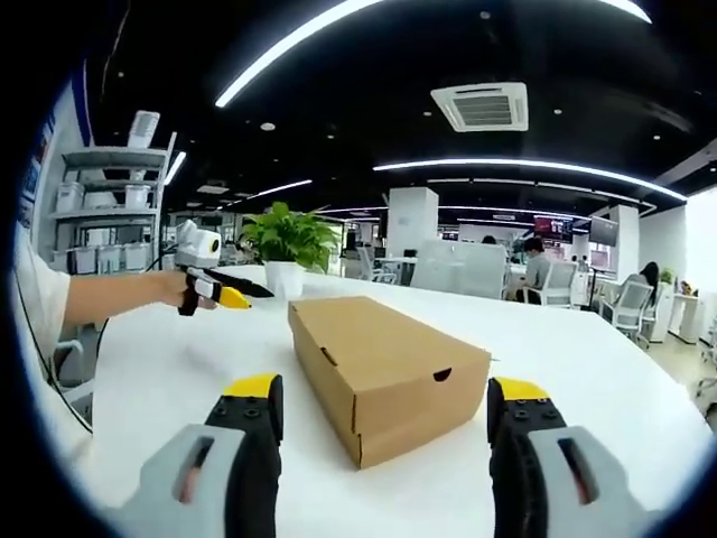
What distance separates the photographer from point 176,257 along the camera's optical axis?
28.9 centimetres

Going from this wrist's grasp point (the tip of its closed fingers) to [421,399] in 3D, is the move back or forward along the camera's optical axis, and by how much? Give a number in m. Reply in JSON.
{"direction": "forward", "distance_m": 0.048}

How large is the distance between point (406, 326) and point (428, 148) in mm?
3658

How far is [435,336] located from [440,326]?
33.7cm

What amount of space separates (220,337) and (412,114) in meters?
2.98

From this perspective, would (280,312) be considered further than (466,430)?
Yes

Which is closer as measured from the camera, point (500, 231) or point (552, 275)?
point (552, 275)

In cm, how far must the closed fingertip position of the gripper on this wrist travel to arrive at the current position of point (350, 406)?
5.7

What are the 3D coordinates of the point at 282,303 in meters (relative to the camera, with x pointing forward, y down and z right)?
(0.727, 0.098, -0.310)

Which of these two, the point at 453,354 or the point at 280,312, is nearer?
the point at 453,354

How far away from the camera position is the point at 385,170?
4.52 m

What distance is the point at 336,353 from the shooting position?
206 mm

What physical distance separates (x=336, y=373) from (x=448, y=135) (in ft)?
11.27

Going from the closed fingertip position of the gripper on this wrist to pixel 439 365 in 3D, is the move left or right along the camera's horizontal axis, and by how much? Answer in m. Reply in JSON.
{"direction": "right", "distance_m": 0.043}

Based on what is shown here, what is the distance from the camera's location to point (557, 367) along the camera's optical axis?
1.066 ft

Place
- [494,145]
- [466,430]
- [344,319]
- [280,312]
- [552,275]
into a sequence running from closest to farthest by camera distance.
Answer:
[466,430] < [344,319] < [280,312] < [552,275] < [494,145]

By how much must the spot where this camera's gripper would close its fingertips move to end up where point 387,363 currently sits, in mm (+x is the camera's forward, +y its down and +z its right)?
(68, 24, -3)

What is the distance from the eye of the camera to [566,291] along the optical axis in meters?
1.96

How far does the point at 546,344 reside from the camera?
43.5cm

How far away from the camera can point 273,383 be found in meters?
0.09

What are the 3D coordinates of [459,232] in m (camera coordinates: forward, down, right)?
(5.385, -0.976, 1.977)

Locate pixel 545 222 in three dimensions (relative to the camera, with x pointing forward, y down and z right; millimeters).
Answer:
(2629, -706, 2329)

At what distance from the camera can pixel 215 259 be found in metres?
0.34

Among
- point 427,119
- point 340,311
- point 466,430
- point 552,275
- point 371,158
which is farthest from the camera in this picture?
point 371,158

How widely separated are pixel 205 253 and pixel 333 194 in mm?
5451

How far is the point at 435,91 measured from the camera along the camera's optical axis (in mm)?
1693

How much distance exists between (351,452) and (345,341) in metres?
0.12
